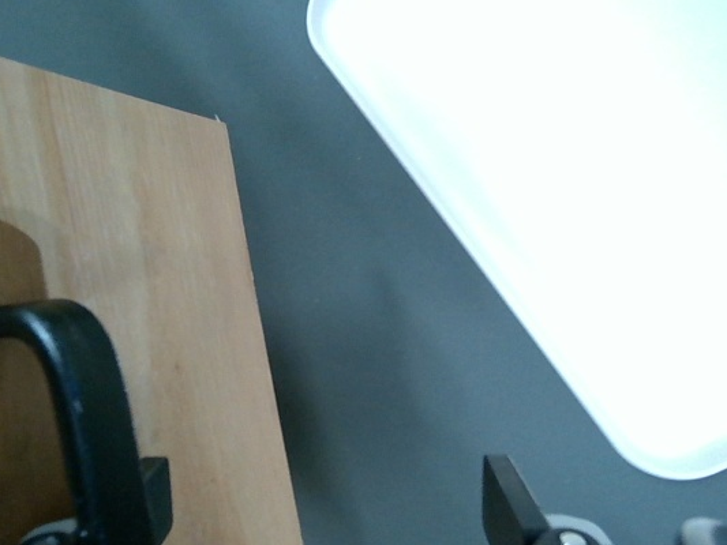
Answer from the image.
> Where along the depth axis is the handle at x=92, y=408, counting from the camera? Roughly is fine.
Around 10 cm
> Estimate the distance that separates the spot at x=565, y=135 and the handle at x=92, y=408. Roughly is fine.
Around 29 cm
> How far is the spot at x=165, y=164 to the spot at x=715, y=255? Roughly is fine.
Around 28 cm
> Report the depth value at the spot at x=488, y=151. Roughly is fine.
Around 33 cm
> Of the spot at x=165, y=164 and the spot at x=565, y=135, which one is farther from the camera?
The spot at x=565, y=135
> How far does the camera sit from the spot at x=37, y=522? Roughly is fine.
Around 13 cm
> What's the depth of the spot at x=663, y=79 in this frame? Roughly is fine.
Around 28 cm
